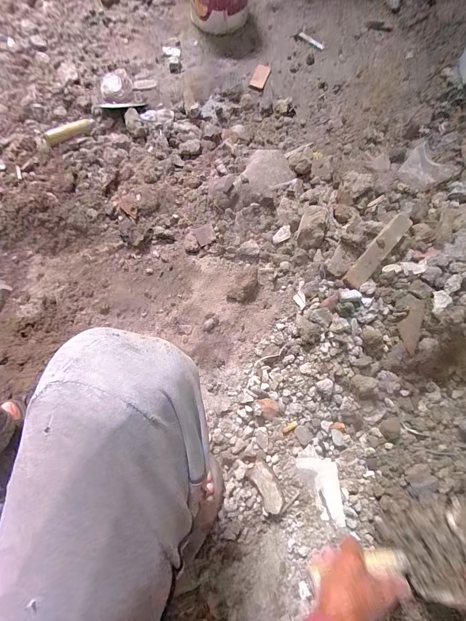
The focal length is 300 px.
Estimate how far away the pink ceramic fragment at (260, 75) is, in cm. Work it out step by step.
Edges: (265, 64), (255, 89)
Real size ≈ 7.9 cm
Apparent size = √((265 − 255)² + (89 − 64)²) = 27 px
Depth = focal length × real size ÷ apparent size = 300 × 7.9 ÷ 27 = 87.8 cm
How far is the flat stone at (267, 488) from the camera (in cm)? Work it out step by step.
Edges: (253, 463), (280, 513)
Real size ≈ 9.2 cm
Apparent size = √((280 − 253)² + (513 − 463)²) = 57 px
Depth = focal length × real size ÷ apparent size = 300 × 9.2 ÷ 57 = 48.4 cm
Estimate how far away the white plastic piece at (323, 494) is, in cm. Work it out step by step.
Edges: (309, 456), (344, 528)
Real size ≈ 12.8 cm
Apparent size = √((344 − 309)² + (528 − 456)²) = 80 px
Depth = focal length × real size ÷ apparent size = 300 × 12.8 ÷ 80 = 48.0 cm
